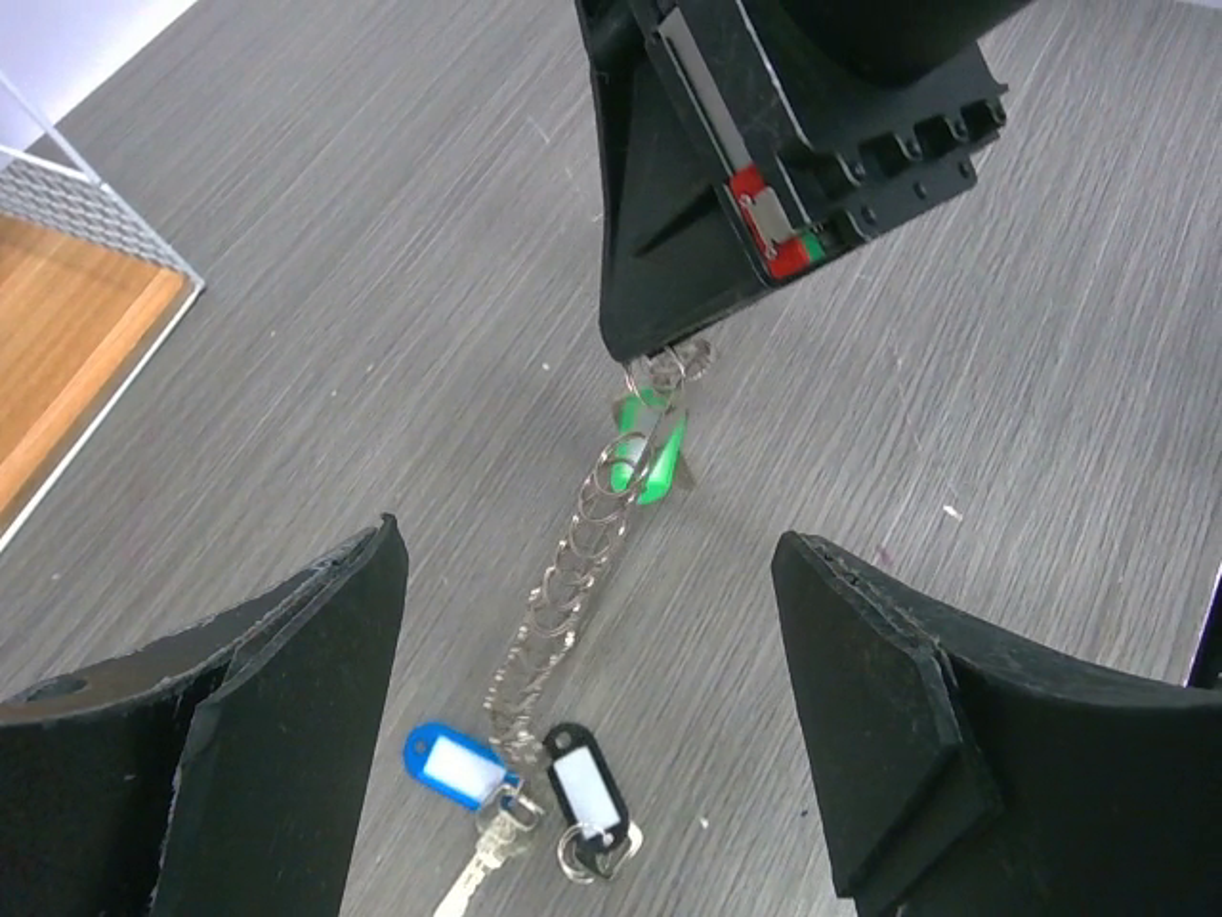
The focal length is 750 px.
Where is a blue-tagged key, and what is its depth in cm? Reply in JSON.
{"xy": [455, 765], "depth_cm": 28.5}
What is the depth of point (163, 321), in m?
0.395
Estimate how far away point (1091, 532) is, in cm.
29.5
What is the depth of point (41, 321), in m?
0.400
